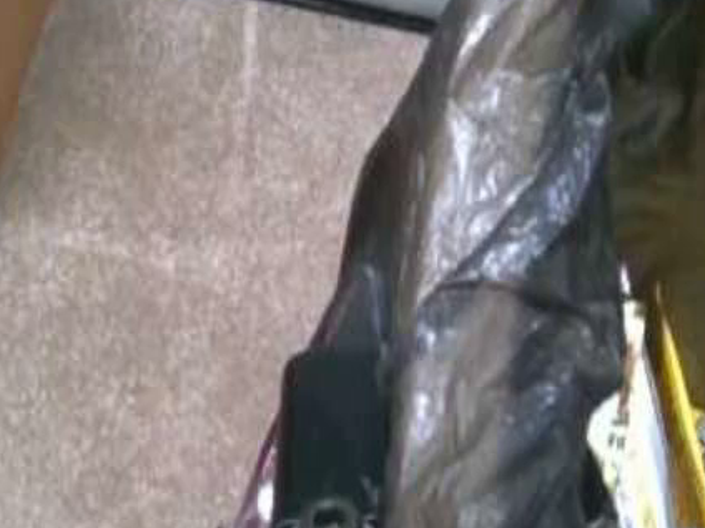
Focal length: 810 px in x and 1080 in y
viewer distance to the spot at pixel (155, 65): 71.3 cm
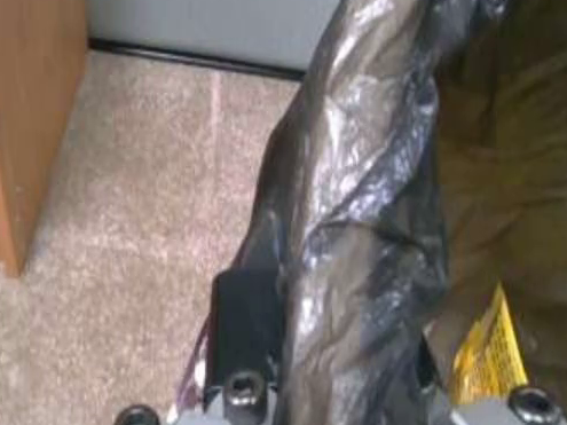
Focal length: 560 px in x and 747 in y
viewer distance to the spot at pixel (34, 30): 53.0 cm
